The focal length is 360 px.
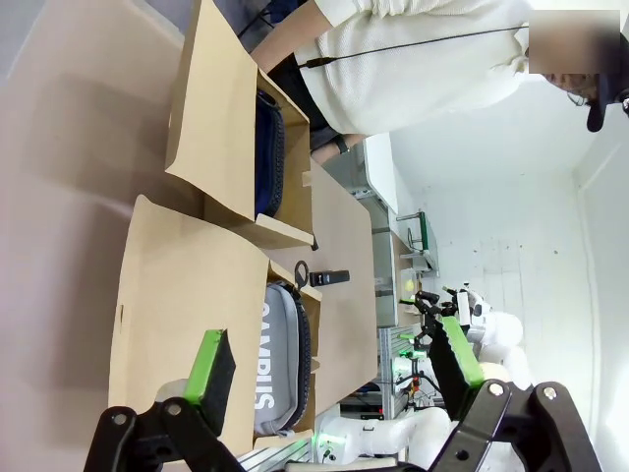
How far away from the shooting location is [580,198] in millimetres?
2981

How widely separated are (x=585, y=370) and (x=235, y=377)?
3597 mm

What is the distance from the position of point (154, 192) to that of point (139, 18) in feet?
0.82

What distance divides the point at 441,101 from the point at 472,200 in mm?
3059

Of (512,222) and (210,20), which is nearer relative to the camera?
(210,20)

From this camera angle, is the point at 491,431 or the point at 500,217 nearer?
the point at 491,431

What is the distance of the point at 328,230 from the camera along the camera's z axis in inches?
35.65

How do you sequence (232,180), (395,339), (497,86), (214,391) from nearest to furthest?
(214,391) < (232,180) < (497,86) < (395,339)

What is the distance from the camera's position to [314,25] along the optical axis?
25.26 inches

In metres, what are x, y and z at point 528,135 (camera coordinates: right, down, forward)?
(1.908, -0.945, 2.691)

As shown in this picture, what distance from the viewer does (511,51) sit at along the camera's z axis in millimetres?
623

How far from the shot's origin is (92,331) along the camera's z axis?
0.30m

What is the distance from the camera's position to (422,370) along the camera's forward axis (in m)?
2.11

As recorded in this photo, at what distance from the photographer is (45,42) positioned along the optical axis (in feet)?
0.83

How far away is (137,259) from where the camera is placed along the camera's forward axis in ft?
0.96

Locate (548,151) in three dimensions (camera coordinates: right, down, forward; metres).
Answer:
(2.252, -0.857, 2.837)

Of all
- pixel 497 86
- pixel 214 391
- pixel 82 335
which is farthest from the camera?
pixel 497 86

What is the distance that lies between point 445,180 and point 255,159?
3.44 meters

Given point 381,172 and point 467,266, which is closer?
point 381,172

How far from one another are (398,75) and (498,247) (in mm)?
3062

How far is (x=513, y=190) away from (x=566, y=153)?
720mm

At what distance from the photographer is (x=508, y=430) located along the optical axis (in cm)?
8.7

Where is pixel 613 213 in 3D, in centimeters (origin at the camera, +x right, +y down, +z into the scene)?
(273.1, -24.9, 242.6)
